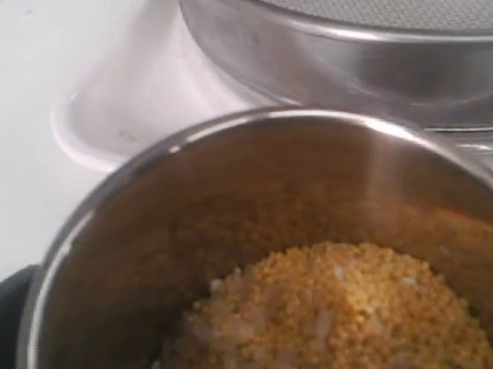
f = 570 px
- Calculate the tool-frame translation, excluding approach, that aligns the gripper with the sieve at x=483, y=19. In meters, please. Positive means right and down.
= (0.08, -0.04)
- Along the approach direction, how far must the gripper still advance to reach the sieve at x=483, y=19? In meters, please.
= 0.13
